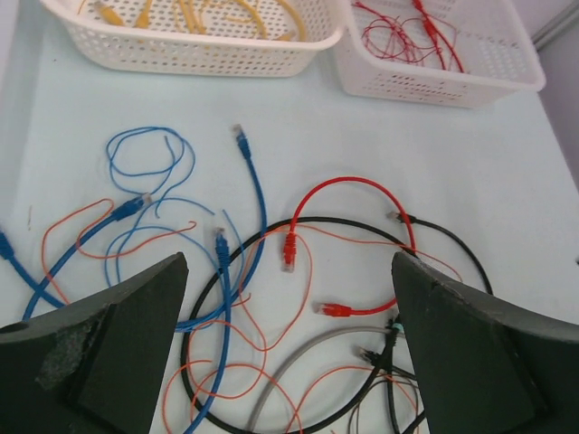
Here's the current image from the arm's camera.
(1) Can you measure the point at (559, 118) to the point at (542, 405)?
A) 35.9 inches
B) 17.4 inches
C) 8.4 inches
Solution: A
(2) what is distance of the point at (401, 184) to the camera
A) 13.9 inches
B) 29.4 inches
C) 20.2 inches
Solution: C
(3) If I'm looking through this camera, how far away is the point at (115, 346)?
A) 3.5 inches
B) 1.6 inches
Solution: A
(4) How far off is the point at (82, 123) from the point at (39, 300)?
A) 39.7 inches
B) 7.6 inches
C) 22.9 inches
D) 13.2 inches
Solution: B
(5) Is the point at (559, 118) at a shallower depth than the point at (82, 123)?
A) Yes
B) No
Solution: B
